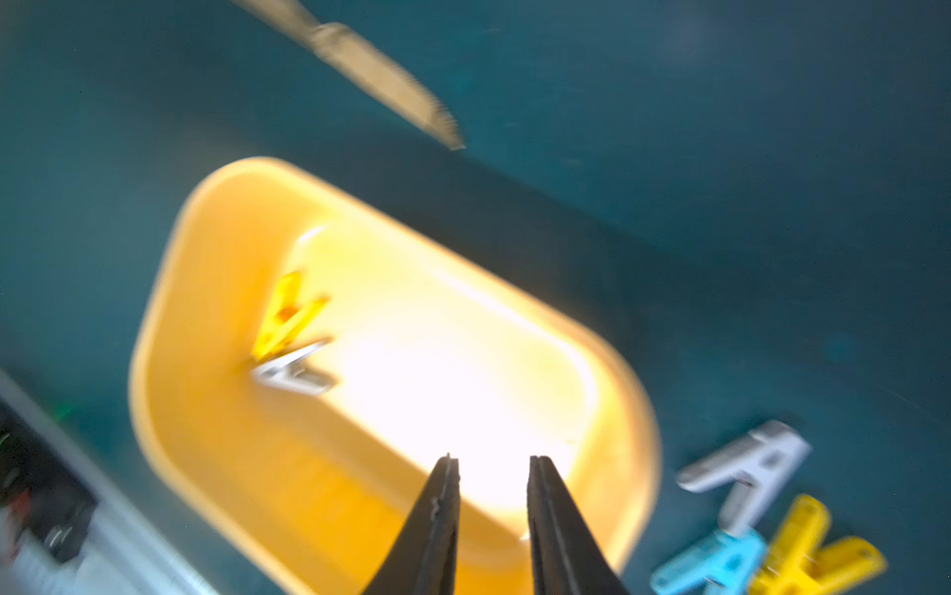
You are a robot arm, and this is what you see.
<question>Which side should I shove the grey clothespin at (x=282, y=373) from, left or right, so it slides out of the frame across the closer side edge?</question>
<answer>right</answer>
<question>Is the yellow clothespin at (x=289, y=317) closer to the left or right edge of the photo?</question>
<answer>left</answer>
